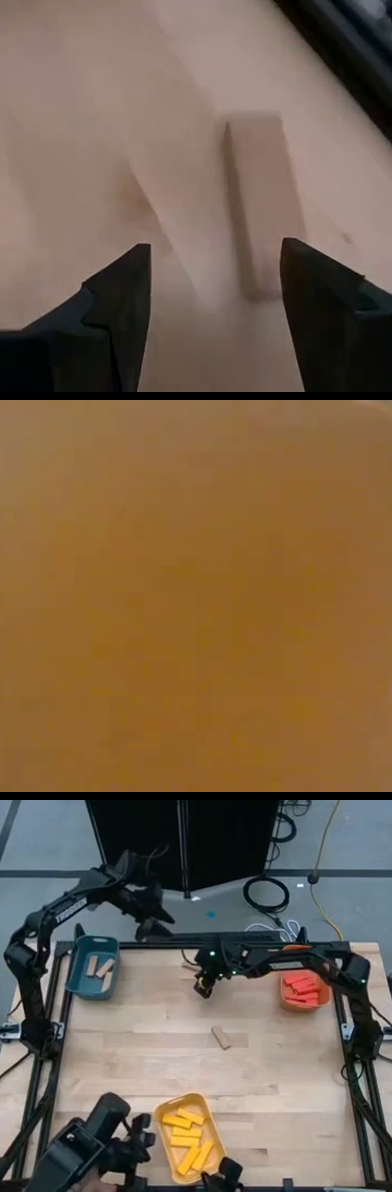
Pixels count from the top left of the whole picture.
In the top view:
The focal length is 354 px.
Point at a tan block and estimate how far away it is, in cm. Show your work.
Position in the image: (261, 207)
Opposite edges: (230, 211), (299, 202)
Size in the image = sqrt((299 - 230)^2 + (211 - 202)^2) = 70 px
Physical size: about 2.8 cm
Depth = focal length * physical size / size in the image = 354 * 2.8 / 70 = 14.2 cm
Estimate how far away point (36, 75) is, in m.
0.183
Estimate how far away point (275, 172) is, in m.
0.146
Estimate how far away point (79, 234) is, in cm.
15.0
